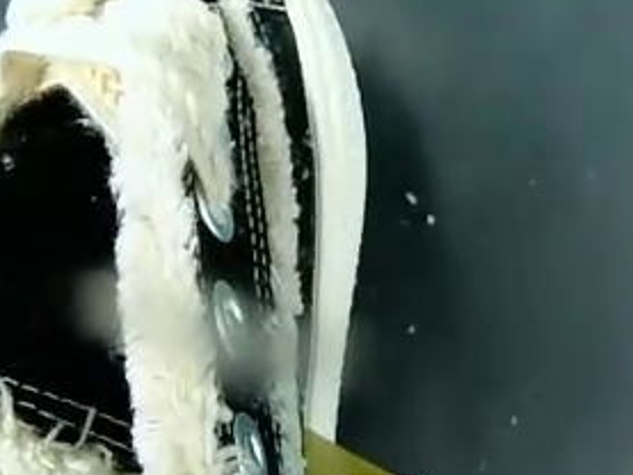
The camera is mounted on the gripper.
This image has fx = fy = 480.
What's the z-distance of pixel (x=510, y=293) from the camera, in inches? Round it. Roughly 8 inches
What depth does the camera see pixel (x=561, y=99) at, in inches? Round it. Roughly 8 inches
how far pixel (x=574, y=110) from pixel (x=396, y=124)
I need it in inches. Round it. Roughly 4 inches
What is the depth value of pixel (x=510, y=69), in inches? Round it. Roughly 8 inches
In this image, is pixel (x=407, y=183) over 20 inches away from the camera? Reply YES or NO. NO
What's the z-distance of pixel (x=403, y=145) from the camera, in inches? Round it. Roughly 8 inches
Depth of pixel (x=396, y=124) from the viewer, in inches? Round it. Roughly 8 inches
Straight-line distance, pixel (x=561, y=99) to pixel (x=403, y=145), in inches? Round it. Roughly 4 inches
